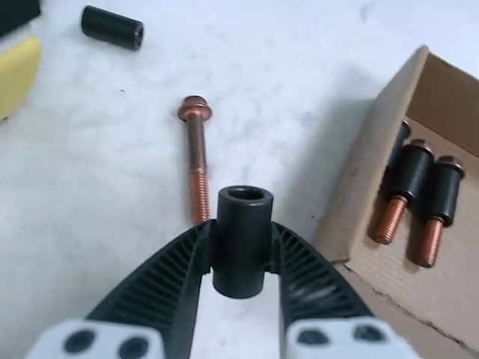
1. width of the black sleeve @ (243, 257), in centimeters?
Approximately 2.2 centimeters.
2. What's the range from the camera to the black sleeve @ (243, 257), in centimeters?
Approximately 11.9 centimeters.
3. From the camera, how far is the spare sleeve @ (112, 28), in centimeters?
Approximately 20.1 centimeters.
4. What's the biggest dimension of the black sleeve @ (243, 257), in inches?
Approximately 1.6 inches.
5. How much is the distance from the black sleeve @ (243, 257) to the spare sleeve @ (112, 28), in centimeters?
Approximately 16.3 centimeters.
